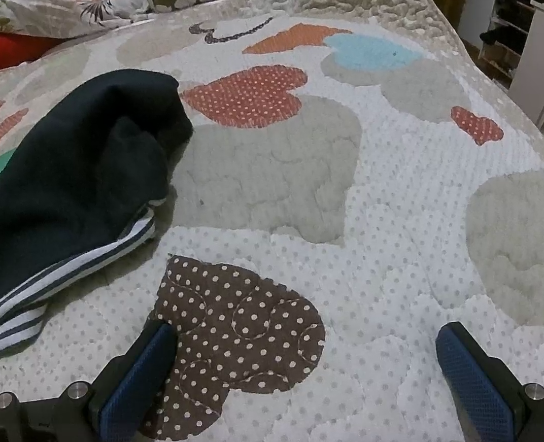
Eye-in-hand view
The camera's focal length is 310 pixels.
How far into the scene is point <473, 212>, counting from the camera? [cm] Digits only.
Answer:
13.0
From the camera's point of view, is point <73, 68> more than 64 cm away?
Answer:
no
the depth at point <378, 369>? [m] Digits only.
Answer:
0.089
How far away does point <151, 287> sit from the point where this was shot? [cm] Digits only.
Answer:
11.4
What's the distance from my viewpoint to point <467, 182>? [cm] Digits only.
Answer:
14.3
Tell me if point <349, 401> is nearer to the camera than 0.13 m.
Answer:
yes
